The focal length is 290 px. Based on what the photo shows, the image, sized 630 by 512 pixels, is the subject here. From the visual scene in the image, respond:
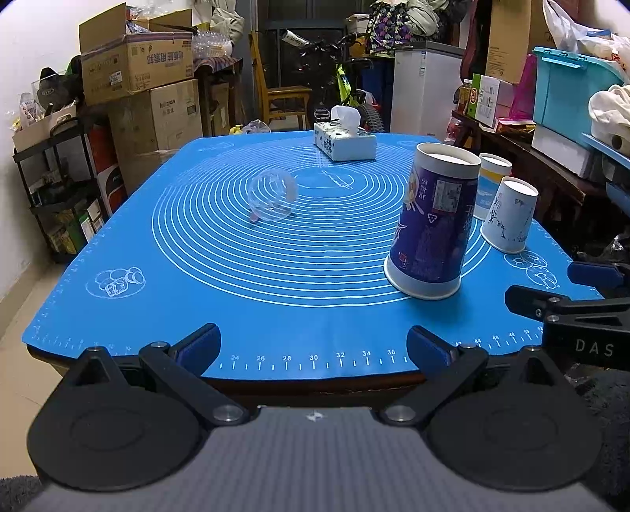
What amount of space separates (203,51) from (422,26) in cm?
142.2

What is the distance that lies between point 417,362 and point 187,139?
1333 mm

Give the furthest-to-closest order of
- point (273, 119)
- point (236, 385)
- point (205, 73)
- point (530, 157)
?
point (273, 119) > point (205, 73) > point (530, 157) > point (236, 385)

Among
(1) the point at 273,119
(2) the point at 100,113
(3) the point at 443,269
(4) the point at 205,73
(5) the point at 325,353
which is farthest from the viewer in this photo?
(1) the point at 273,119

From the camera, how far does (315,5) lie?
2.265 metres

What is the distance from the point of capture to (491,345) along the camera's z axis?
206 mm

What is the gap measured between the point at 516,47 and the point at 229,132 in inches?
66.35

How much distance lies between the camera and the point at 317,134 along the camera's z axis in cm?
59.5

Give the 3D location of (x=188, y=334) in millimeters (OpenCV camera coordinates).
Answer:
(-105, 62, 220)

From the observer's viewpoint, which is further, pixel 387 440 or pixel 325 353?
pixel 325 353

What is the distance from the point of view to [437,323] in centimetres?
23.0

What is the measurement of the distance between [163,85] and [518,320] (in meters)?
1.267

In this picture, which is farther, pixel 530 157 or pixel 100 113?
pixel 100 113

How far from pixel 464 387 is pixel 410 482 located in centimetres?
4.1

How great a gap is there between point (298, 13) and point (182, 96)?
233.0cm

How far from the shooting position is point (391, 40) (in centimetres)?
169.2

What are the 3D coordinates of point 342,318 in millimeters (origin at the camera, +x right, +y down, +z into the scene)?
(22, 49, 238)

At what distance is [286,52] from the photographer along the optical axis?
2.613m

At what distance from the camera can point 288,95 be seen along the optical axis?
1998 millimetres

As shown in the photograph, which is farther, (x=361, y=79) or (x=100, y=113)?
(x=361, y=79)

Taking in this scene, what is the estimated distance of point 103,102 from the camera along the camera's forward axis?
2.462ft

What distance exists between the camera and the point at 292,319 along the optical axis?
23.7cm

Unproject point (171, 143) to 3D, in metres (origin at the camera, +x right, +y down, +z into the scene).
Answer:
(-0.587, -0.466, 1.033)
